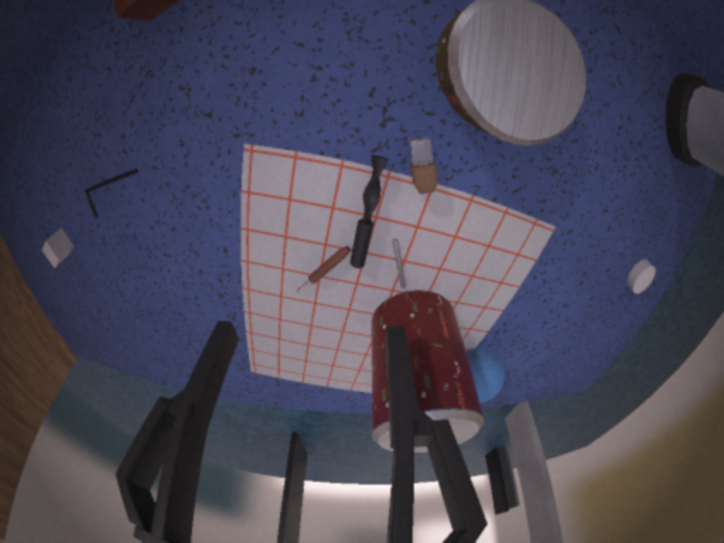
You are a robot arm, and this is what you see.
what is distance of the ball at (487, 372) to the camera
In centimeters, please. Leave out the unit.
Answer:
22.8
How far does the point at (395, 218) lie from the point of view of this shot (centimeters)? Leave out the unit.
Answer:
18.6
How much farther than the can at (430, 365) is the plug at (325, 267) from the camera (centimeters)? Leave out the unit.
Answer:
4.1
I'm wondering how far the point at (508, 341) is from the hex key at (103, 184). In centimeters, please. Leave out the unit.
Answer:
42.0
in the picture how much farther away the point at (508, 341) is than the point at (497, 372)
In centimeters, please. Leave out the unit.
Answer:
3.8
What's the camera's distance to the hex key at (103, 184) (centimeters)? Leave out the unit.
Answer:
15.9
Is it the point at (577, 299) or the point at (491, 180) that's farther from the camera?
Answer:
point at (577, 299)
